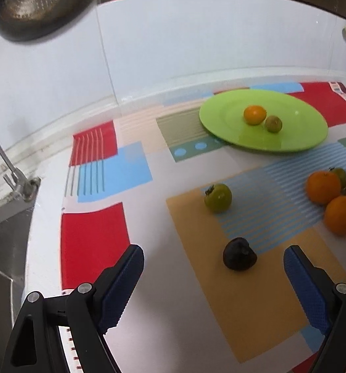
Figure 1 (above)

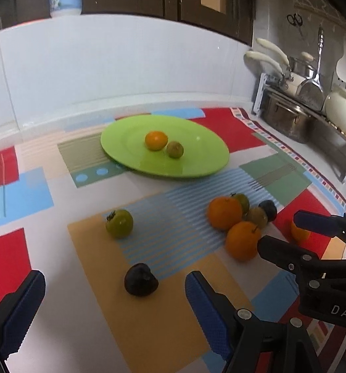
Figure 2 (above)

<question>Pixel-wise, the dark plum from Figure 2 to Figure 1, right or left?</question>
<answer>right</answer>
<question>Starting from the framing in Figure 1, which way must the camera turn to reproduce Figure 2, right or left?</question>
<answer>right</answer>
